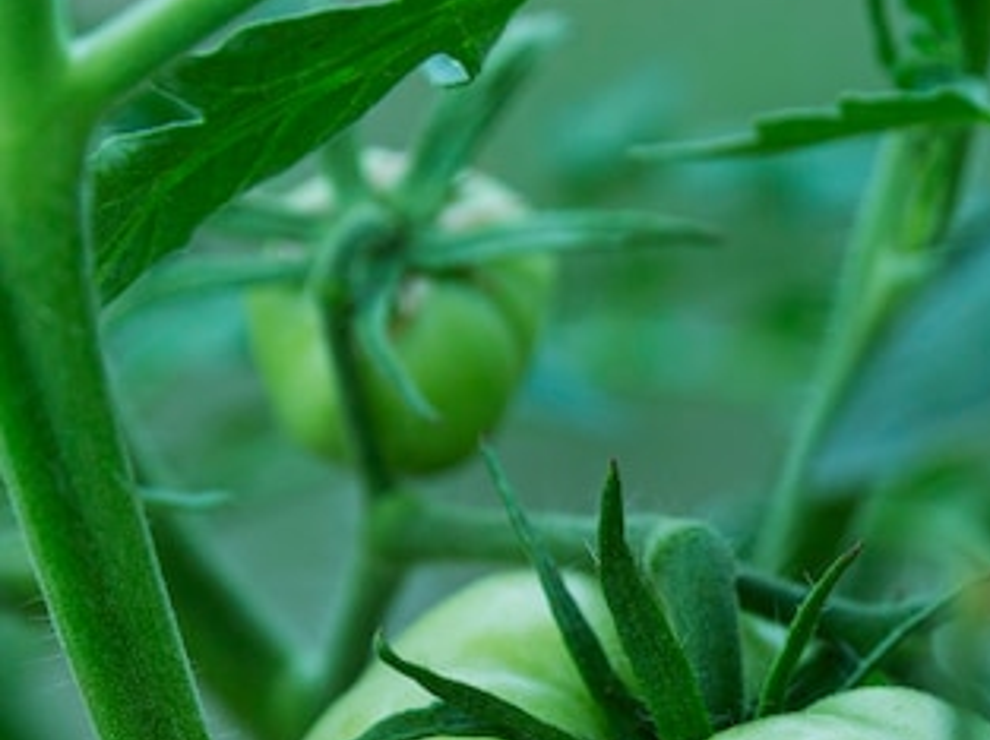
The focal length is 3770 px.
(1) From the tomato calyx at pixel column 649, row 637, how far is the green leaf at pixel column 324, row 64, in cm? Digits only.
Solution: 6.6
(2) Tell me the distance between point column 333, row 49 and the small green tomato at pixel column 425, row 343. Use cm. Digits only.
Solution: 12.7
(3) Find the distance between the tomato calyx at pixel column 649, row 637 and the camera. Use cm. Digits only.
Solution: 38.8
(4) Judge whether the green leaf at pixel column 324, row 64 lies more than 20 centimetres away from the camera. (Y/N)
Solution: Y
(5) Work out how far the small green tomato at pixel column 425, row 343 is from the camera's viewpoint. Use cm. Digits only.
Solution: 49.8
